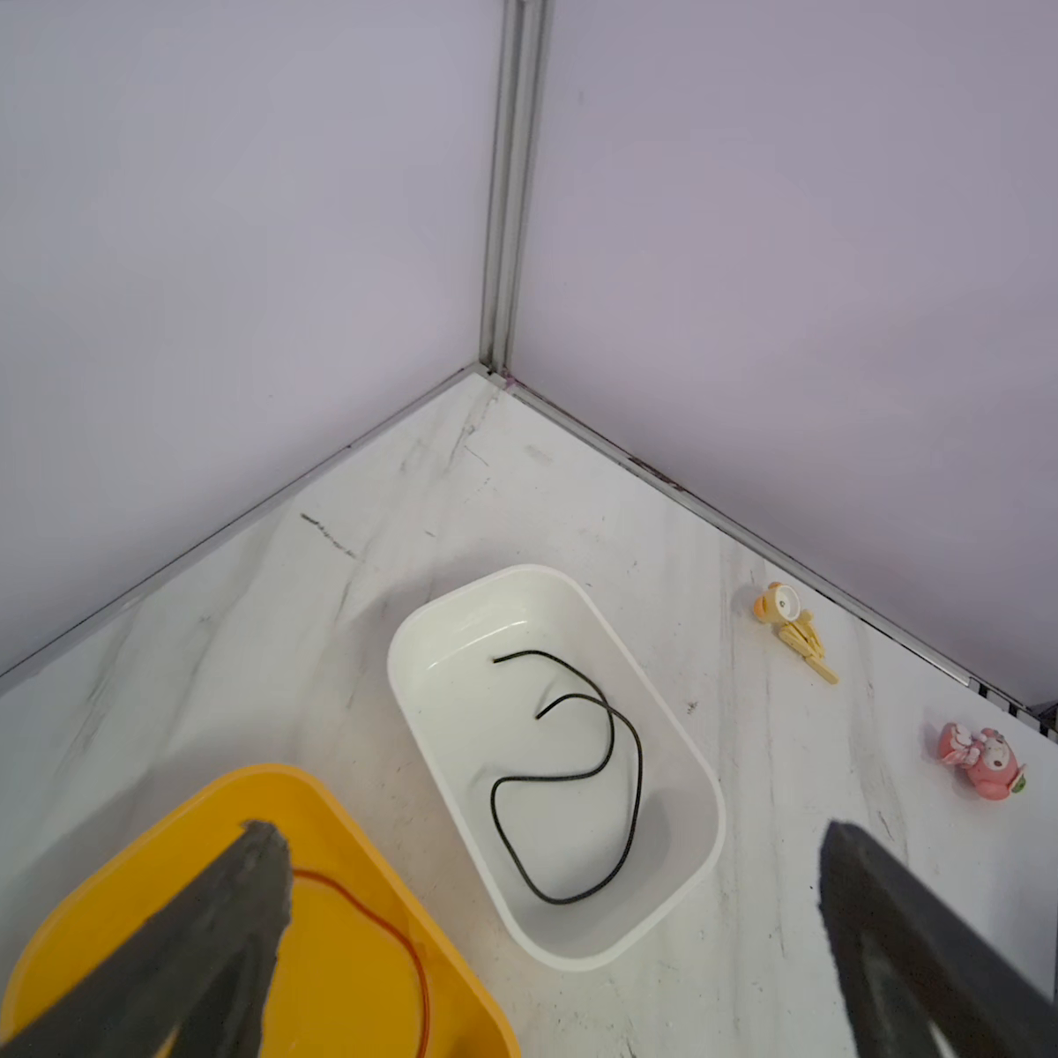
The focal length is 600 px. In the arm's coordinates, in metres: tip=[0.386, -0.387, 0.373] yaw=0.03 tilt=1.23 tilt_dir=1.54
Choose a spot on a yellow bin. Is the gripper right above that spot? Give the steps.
Yellow bin: at (345, 1004)
Spot straight below the gripper: below the image
Gap right in the image: about -0.071 m
Gap up in the image: about 0.022 m
Image right, in the arm's axes = (cos(yaw), sin(yaw)) = (cos(0.03), sin(0.03)) = (1.000, 0.030)
Image up, in the arm's axes = (-sin(yaw), cos(yaw)) = (-0.030, 1.000)
Move = gap right * image right + gap up * image up = -0.071 * (1.000, 0.030) + 0.022 * (-0.030, 1.000) = (-0.072, 0.020) m
Goal = tip + move = (0.386, -0.387) + (-0.072, 0.020) = (0.314, -0.367) m
Distance to move = sqrt((-0.072)^2 + 0.020^2) = 0.075 m
Lined up (within 0.02 m)? 0.075 >= 0.02, so no
